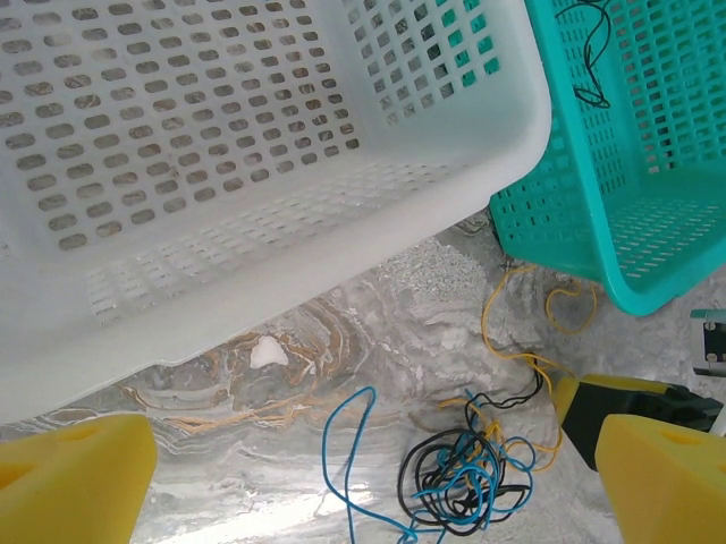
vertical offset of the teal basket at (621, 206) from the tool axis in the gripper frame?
down 1.8 inches
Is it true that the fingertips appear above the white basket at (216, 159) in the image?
no
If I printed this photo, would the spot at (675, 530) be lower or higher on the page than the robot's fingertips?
lower
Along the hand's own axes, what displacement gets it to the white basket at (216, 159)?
left 3.3 inches, up 1.0 inches, forward 6.5 inches
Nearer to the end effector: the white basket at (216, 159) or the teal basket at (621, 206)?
the white basket
